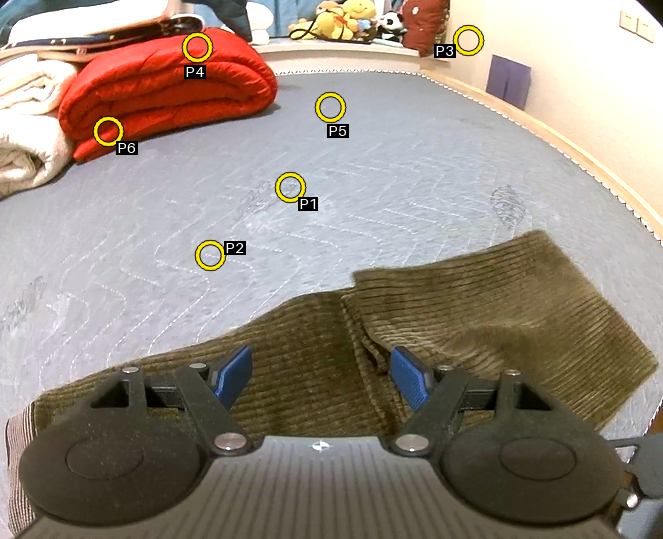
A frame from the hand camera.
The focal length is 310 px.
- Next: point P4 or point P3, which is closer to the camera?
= point P4
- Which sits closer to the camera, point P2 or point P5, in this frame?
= point P2
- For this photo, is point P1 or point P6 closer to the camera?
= point P1
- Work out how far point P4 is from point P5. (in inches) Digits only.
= 17.1
